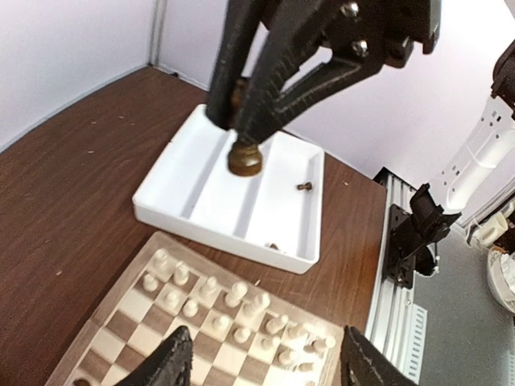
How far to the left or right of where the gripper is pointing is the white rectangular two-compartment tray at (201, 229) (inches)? Something like 3.4 inches left.
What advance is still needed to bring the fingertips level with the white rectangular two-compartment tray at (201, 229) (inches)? About 9.3 inches, forward only.
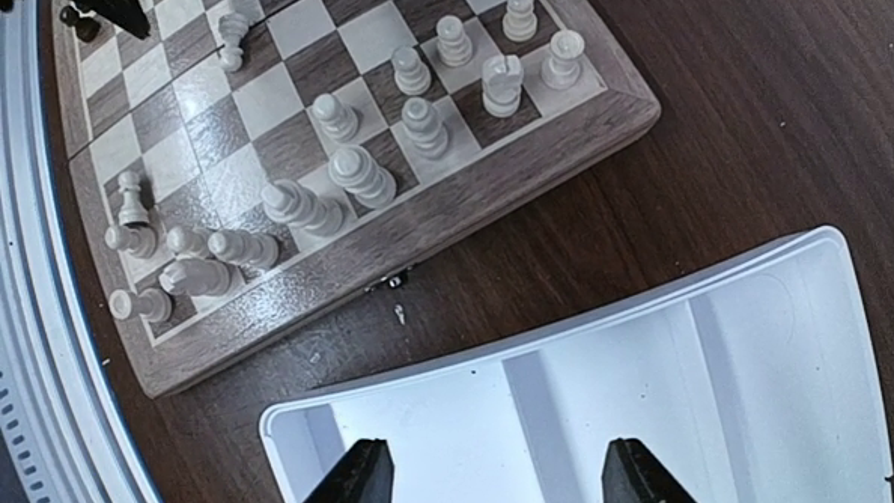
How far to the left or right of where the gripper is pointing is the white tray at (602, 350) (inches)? Something like 2.0 inches right.
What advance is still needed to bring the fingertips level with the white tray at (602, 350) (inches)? About 4.5 inches, forward only.
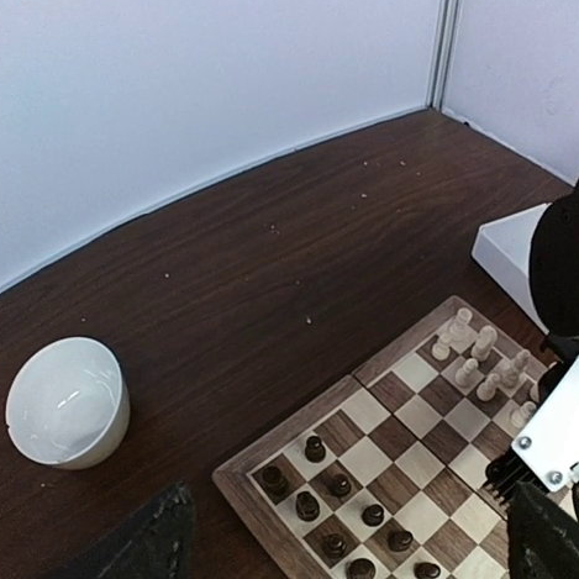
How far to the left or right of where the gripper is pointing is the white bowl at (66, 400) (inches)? Something like 10.2 inches left.
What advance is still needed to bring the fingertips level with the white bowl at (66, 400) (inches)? About 7.0 inches, forward only.
